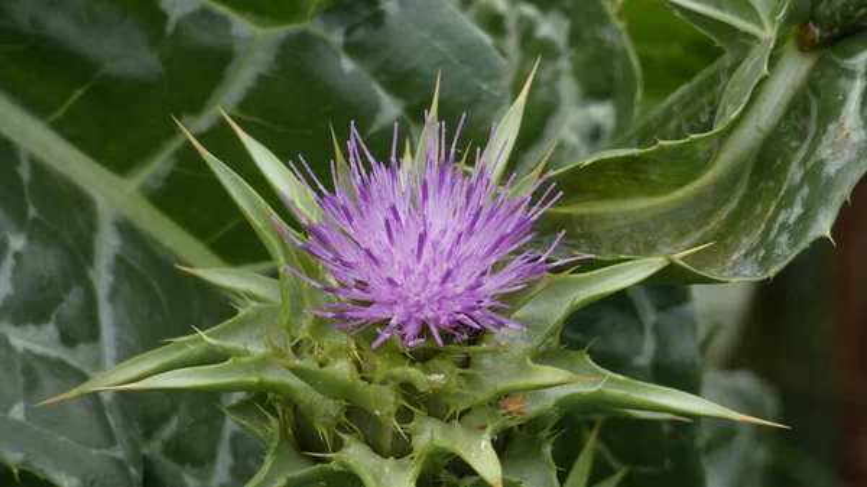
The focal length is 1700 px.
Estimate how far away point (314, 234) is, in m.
0.23
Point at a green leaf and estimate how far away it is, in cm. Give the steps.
Pixel: (622, 393)
Edges: (529, 393), (778, 425)
Size in the image = √((778 - 529)² + (425 - 393)²) = 251 px
Actual size ≈ 3.4 cm
Distance = focal length × actual size / size in the image = 1700 × 3.4 / 251 = 23.0 cm
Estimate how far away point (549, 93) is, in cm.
30.6
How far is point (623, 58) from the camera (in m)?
0.31
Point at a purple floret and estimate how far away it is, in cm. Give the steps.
Pixel: (422, 243)
Edges: (286, 234), (578, 257)
Size in the image = √((578 - 286)² + (257 - 234)²) = 293 px
Actual size ≈ 4.0 cm
Distance = focal length × actual size / size in the image = 1700 × 4.0 / 293 = 23.2 cm
